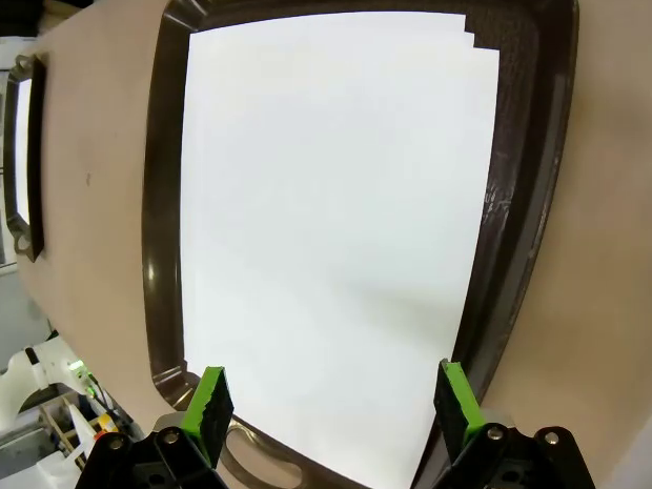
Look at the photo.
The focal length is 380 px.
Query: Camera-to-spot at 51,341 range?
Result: 80.5cm or so.
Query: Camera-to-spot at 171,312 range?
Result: 33.3cm or so.
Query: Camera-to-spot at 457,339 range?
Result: 19.1cm or so.
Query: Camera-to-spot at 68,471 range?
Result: 96.4cm or so.
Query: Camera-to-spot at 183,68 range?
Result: 26.8cm or so.
